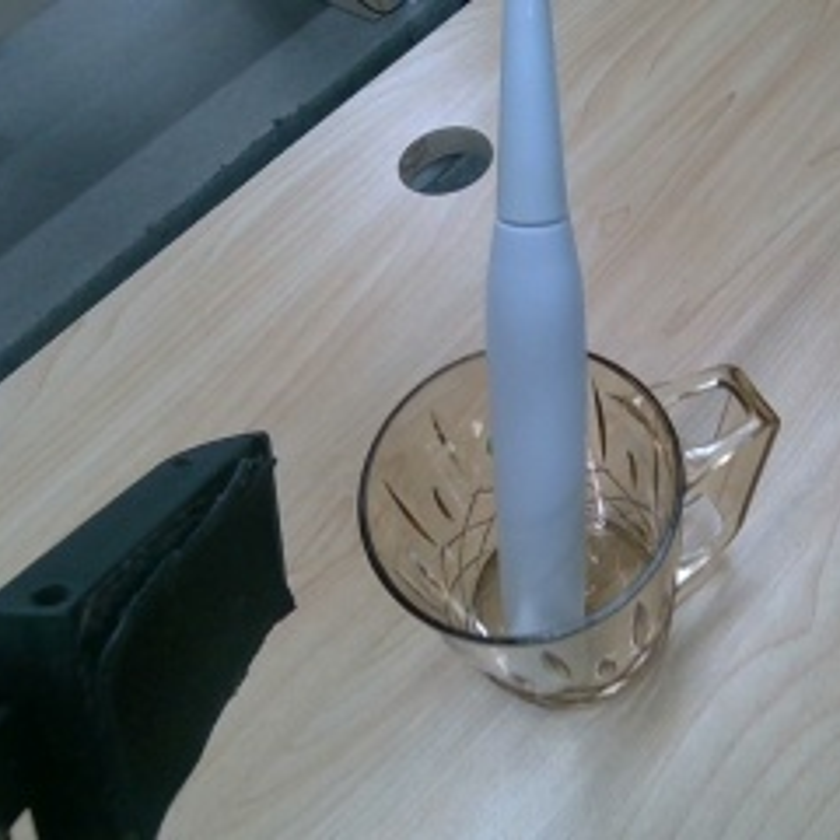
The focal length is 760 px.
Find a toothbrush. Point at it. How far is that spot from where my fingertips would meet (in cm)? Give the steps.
Where the fingertips would meet: pixel (600, 470), depth ≈ 11.4 cm
Toothbrush: pixel (537, 316), depth ≈ 16.3 cm
Ahead = object depth - fingertip depth = 16.3 - 11.4 = 4.9 cm
Right of the fingertips ≈ -0.9 cm
Down from the fingertips ≈ -3.0 cm
Distance = √(ahead² + right² + down²) = √(4.9² + (-0.9)² + (-3.0)²) = 5.8 cm
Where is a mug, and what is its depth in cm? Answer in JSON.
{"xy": [673, 481], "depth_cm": 17.6}
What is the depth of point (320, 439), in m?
0.313
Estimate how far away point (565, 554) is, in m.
0.204
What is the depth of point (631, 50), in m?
0.410
